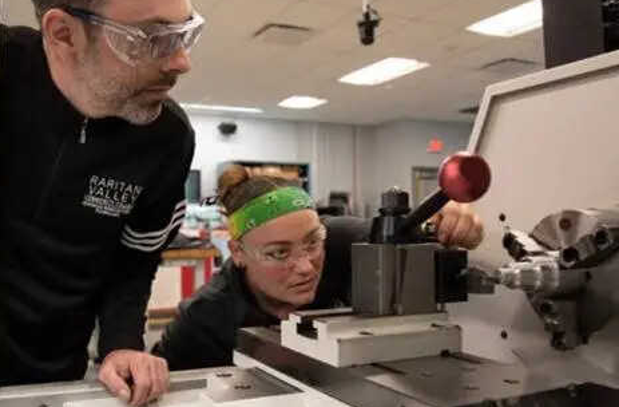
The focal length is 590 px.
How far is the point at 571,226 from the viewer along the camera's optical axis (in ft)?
2.35

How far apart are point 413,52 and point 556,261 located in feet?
15.2

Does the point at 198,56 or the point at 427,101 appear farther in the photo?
the point at 427,101

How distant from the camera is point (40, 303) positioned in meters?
1.14

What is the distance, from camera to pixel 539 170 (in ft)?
3.00

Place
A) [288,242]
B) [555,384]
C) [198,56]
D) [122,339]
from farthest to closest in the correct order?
[198,56] > [288,242] > [122,339] > [555,384]

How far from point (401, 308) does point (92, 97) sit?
2.15 feet

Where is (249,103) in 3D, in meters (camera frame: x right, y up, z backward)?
(-0.74, 1.22, -7.19)

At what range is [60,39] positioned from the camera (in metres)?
0.97

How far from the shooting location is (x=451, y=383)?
2.14 feet

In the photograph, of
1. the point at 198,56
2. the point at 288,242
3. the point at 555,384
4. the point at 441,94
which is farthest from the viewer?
the point at 441,94

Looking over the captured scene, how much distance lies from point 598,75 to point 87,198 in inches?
34.6

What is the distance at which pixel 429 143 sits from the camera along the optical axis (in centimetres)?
863

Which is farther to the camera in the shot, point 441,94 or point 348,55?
point 441,94

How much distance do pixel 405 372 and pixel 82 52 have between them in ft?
2.37

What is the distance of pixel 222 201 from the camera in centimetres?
172

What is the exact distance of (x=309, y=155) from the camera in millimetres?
8710

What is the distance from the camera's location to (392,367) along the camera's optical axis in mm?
714

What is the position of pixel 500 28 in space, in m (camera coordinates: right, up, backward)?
(1.44, 1.32, -4.58)

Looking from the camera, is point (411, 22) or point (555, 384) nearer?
point (555, 384)

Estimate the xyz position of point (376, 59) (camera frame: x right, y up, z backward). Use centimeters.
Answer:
(59, 128, -529)

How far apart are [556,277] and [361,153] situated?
27.8 ft

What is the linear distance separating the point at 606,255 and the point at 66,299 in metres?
0.96
